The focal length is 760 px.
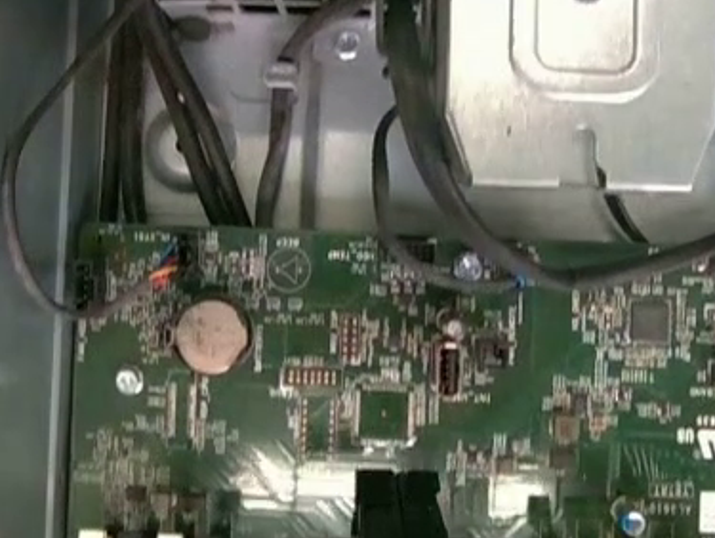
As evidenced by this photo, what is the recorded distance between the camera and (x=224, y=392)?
21.6cm

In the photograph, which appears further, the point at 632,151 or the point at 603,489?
the point at 603,489

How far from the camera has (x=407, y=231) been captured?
222mm

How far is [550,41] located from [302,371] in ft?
0.394

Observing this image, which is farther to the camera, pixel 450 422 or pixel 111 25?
pixel 450 422

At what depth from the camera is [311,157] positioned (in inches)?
8.97

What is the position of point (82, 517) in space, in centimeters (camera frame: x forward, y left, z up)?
(21.7, 7.7, -7.0)

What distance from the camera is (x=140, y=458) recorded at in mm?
217

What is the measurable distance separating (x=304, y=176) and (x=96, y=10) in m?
0.076

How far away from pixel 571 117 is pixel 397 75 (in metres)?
0.034

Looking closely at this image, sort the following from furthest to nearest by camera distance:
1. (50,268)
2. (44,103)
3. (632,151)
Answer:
(50,268)
(44,103)
(632,151)

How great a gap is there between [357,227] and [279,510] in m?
0.083

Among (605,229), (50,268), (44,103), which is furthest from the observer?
(605,229)

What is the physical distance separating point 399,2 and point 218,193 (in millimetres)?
96

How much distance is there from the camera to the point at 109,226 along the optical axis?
215 mm

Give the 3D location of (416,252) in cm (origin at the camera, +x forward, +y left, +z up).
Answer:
(21.1, -1.6, 0.5)

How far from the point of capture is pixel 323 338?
21.6cm

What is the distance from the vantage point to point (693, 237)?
227 millimetres

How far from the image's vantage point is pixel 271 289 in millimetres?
215

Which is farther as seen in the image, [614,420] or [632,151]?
[614,420]

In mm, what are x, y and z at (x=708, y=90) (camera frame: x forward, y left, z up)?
(131, -62, 31)

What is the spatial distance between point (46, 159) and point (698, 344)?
0.608 ft

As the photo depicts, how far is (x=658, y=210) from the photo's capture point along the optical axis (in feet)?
0.741
